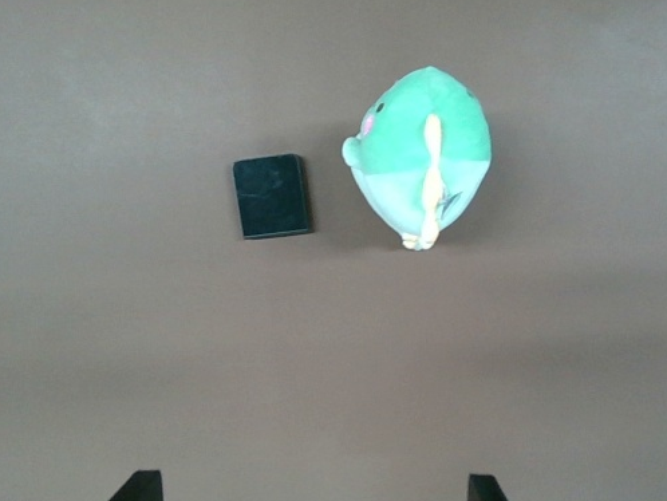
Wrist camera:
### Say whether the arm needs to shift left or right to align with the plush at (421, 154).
right

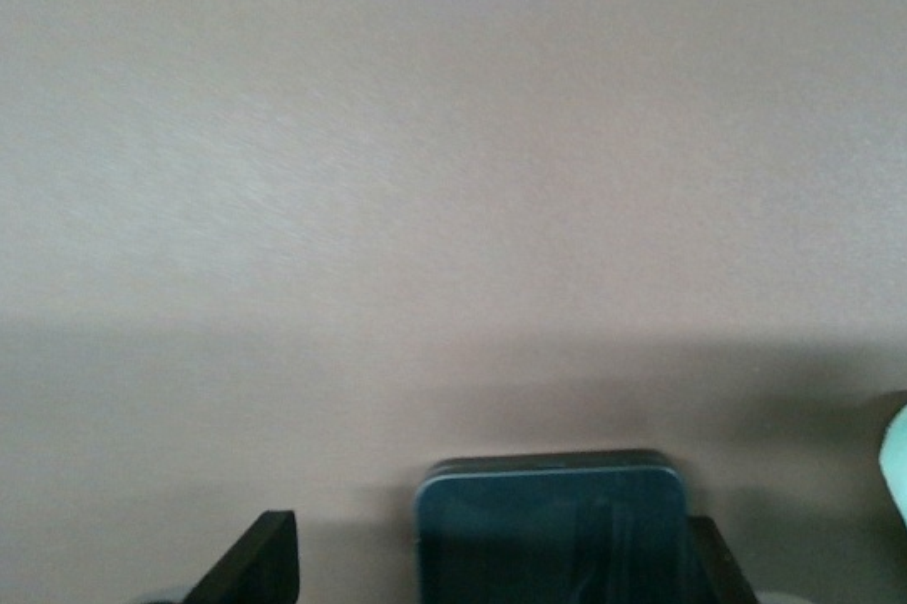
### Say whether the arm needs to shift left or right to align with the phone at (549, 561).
right

